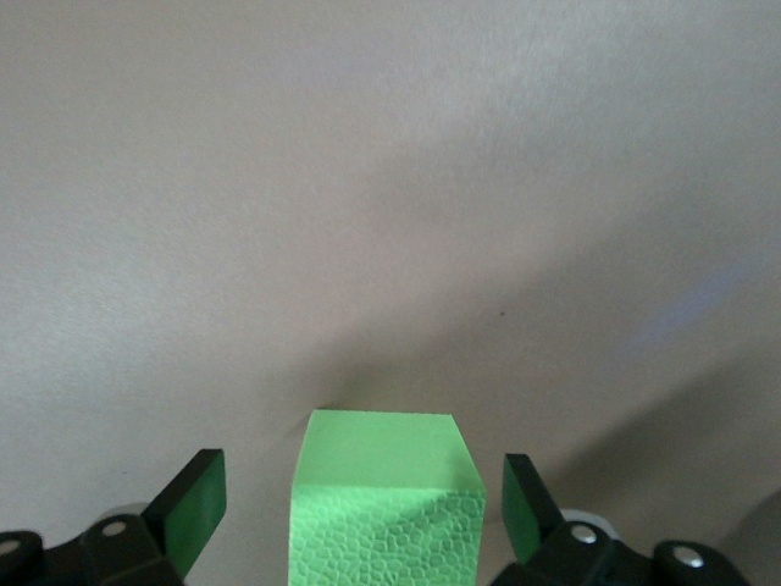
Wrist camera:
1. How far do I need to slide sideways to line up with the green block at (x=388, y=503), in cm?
0.9 to the right
